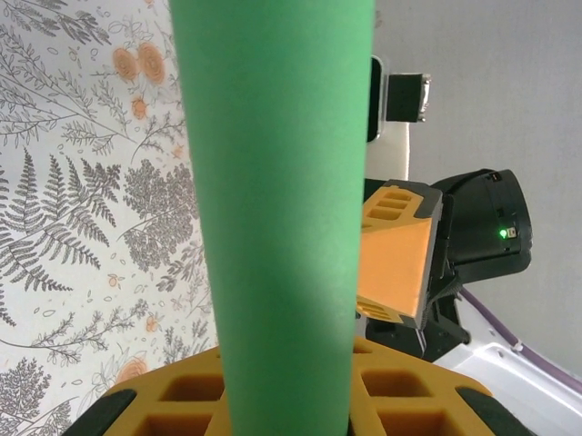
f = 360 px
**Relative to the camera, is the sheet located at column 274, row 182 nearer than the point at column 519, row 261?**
Yes.

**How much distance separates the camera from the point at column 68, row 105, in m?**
It's 0.263 m away.

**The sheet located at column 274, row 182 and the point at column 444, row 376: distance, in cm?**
The distance is about 5.2 cm.

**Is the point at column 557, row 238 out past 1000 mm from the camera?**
No.

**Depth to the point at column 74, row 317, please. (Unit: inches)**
10.2 in.

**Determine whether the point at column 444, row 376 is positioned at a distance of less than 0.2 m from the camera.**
Yes.

